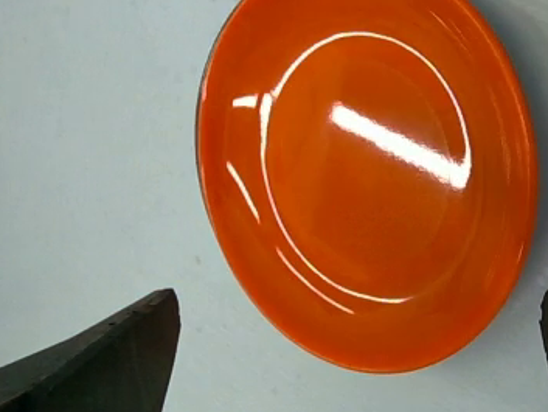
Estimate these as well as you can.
Of the spot at x=207, y=316 and the orange plate seen at x=365, y=159, which has the smaller depth? Tell me briefly. Should be the orange plate seen at x=365, y=159.
What's the distance between the spot at x=207, y=316 and the spot at x=44, y=204? Tell me briefly. Somewhere around 149 millimetres.
In this picture, how far from the camera is the spot at x=236, y=108? Tell me briefly. Roughly 258 millimetres.
The spot at x=253, y=397 or the spot at x=44, y=204: which one is nearer the camera? Answer in a sentence. The spot at x=253, y=397 is in front.
Not the pixel distance, the real one: how far is the orange plate seen at x=365, y=159 from the spot at x=236, y=108? Tell me briefly. Somewhere around 63 millimetres.
Which of the spot at x=384, y=381 and the spot at x=143, y=30 is the camera farther from? Tell me briefly. Farther: the spot at x=143, y=30
